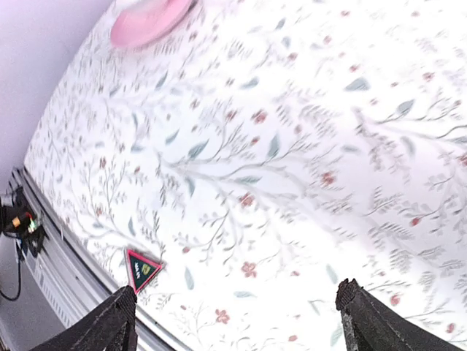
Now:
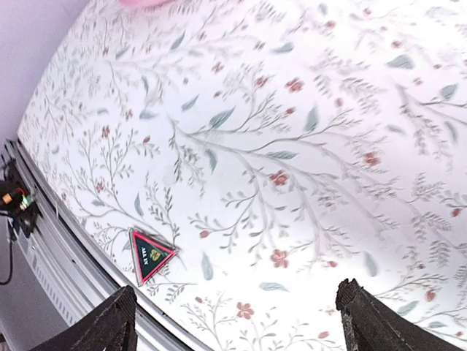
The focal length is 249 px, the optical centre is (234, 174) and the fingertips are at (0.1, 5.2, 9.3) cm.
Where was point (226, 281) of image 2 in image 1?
[205, 290]
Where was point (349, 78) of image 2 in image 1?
[307, 106]
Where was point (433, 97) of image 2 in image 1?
[390, 115]
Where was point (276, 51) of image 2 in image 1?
[244, 86]
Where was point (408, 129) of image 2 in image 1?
[364, 147]
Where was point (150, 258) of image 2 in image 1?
[141, 271]
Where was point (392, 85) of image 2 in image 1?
[348, 108]
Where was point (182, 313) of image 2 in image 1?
[170, 320]
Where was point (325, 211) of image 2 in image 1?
[287, 227]
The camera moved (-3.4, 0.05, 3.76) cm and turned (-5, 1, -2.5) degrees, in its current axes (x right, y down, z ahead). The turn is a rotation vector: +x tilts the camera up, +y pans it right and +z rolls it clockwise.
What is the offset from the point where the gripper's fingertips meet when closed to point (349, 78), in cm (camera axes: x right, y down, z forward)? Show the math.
Match in image 1: (307, 106)
Lens distortion: too large to triangulate
Depth ≈ 22.0 cm
Right of the camera ≈ 11.5 cm
Down from the camera ≈ -9.6 cm
From the fingertips = (right, down, depth) − fingertips = (11.5, -9.6, 22.0) − (0.1, 5.2, 9.3) = (11.4, -14.8, 12.7) cm
Between the fingers? no
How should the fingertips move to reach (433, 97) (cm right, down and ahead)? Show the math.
Match in image 1: (390, 115)
Lens distortion: too large to triangulate
Depth ≈ 18.7 cm
Right of the camera ≈ 20.1 cm
Down from the camera ≈ -7.7 cm
From the fingertips = (right, down, depth) − fingertips = (20.1, -7.7, 18.7) − (0.1, 5.2, 9.3) = (20.0, -12.9, 9.4) cm
Between the fingers? no
